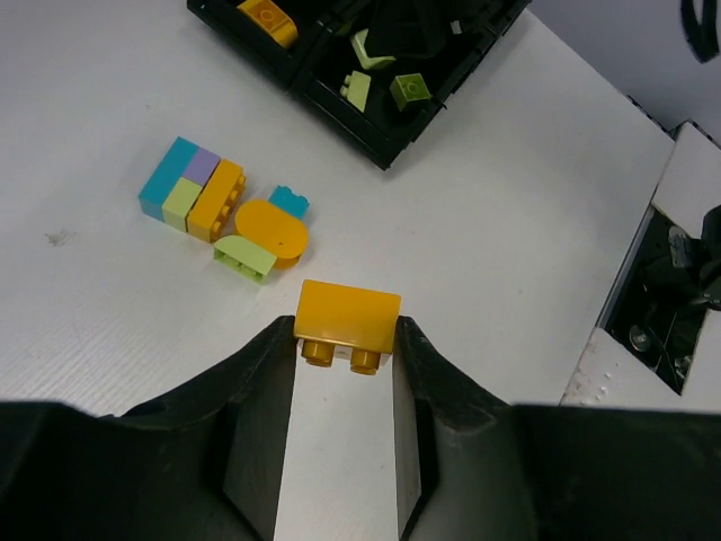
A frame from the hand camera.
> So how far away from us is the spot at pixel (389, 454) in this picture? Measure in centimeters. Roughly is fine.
approximately 37 centimeters
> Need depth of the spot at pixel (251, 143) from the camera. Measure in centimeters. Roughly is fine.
approximately 41 centimeters
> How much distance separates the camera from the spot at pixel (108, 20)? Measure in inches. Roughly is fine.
approximately 16 inches
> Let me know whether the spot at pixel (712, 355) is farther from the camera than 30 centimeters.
yes
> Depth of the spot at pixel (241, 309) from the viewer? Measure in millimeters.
approximately 364 millimeters
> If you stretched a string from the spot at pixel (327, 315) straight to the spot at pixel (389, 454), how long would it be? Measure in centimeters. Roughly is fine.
approximately 27 centimeters
